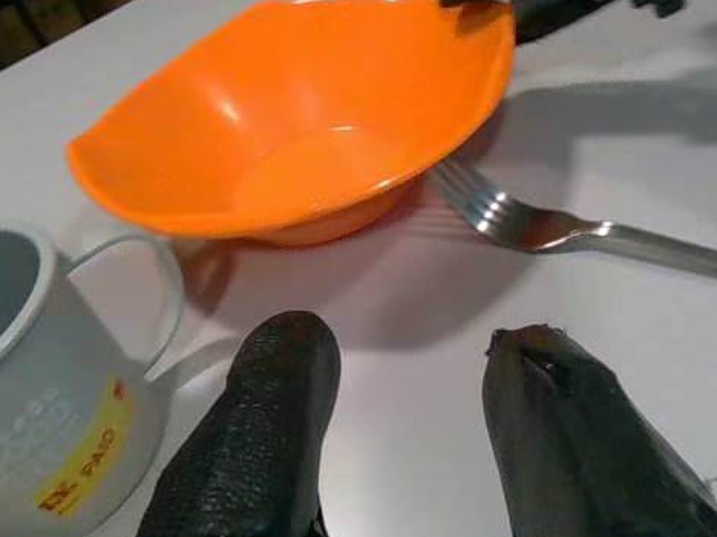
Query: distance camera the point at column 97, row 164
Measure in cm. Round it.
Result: About 28 cm
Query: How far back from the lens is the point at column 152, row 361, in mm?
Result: About 240 mm
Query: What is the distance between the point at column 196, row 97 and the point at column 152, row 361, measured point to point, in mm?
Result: About 164 mm
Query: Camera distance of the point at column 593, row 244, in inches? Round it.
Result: About 10 in
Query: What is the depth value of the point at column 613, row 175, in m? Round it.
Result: About 0.27 m
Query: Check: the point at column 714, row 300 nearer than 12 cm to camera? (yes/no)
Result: No
